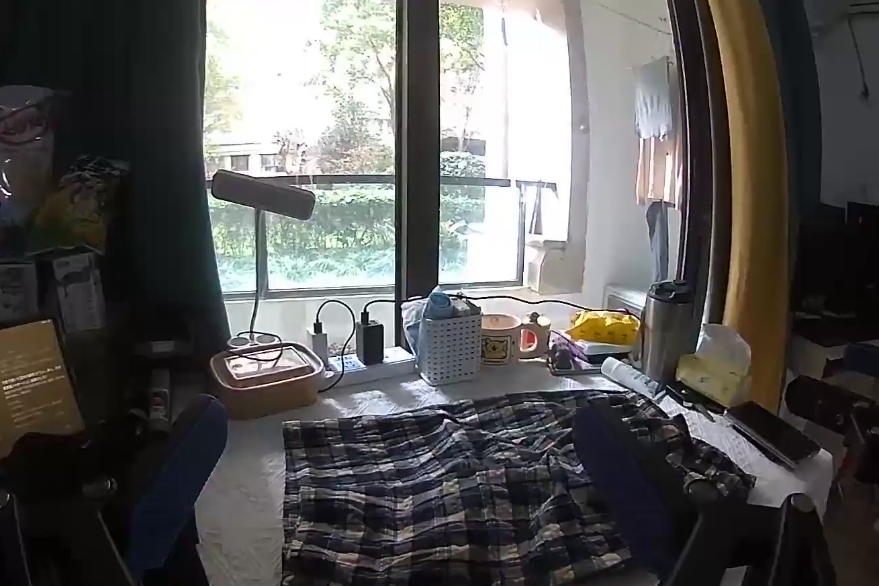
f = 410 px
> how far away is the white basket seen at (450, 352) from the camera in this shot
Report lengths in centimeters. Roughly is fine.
66
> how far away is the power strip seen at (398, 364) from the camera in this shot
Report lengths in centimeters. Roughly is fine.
70
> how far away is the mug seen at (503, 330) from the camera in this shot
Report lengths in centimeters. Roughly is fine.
69
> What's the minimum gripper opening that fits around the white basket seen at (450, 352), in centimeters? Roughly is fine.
10
